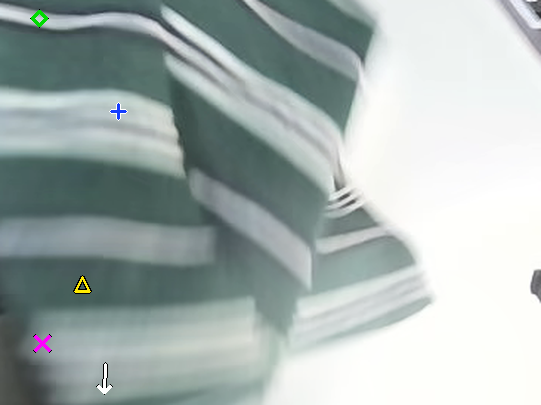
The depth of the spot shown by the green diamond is 12 cm.
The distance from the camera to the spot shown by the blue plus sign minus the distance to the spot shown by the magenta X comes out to 3 cm.
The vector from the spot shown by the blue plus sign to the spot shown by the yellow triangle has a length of 4 cm.
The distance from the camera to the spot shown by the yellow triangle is 10 cm.
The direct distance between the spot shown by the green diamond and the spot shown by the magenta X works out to 8 cm.
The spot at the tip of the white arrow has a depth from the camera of 9 cm.
